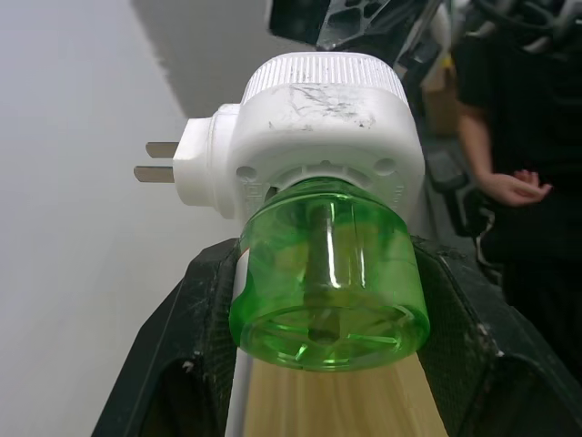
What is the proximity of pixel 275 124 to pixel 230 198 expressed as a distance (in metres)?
0.027

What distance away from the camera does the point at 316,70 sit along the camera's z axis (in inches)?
3.64

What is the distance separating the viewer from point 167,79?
1.895ft

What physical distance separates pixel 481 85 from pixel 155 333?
0.995 m

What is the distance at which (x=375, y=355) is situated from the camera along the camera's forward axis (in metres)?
0.079

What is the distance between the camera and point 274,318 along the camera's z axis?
0.068m

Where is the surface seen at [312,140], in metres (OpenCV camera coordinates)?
(0.005, -0.018, 0.083)

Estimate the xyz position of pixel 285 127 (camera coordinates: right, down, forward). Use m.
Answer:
(-0.001, -0.020, 0.083)

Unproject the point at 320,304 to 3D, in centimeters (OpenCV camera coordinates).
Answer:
(0.5, 1.6, 6.5)

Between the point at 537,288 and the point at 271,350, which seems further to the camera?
the point at 537,288

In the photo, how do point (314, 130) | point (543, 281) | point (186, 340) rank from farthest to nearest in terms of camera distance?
point (543, 281)
point (314, 130)
point (186, 340)

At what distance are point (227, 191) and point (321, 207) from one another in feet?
0.116

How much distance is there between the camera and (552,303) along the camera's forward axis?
2.874 feet

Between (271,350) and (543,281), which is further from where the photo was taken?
(543,281)

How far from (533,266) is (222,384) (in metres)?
1.041

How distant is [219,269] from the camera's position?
0.075 m

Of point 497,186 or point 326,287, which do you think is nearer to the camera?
point 326,287

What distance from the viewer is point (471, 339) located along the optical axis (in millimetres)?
61

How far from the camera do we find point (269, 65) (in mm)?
98

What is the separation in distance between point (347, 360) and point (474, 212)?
38.68 inches

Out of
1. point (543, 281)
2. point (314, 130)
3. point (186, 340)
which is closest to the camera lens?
point (186, 340)

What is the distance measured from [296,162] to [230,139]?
2.3 cm

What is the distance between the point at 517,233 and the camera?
2.966 ft
